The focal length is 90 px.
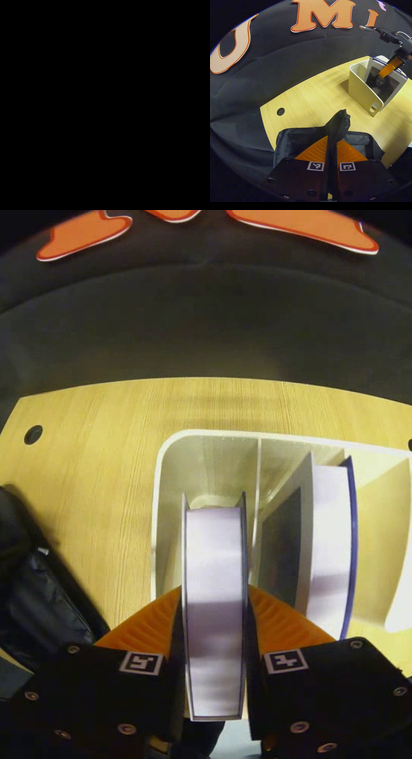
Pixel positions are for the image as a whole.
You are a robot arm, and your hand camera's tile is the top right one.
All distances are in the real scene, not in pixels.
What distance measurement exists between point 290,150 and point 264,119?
311 millimetres

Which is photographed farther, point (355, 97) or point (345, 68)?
point (345, 68)

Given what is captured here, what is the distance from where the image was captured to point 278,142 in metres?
0.332

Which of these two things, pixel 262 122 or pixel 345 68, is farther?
pixel 345 68

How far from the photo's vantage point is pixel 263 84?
473 mm

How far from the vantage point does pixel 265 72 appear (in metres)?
0.419

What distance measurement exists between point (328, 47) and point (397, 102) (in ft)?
1.963

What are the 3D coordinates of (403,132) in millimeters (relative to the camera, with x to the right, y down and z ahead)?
(483, 200, 253)

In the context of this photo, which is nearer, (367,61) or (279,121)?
(367,61)

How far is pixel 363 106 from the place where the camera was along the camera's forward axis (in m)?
0.410

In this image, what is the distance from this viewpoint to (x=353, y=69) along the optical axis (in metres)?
0.382

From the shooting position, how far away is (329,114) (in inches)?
17.53

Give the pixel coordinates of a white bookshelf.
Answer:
[362,91]

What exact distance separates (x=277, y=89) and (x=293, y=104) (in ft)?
0.530

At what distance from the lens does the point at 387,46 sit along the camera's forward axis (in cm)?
61.4

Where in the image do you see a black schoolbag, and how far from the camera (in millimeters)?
[298, 140], 351 millimeters

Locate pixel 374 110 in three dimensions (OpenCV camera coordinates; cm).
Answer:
(31.7, 5.6, 36.9)

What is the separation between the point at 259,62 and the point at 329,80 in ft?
1.525

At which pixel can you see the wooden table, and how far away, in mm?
(309, 97), 544 mm

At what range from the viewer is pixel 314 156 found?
0.265ft
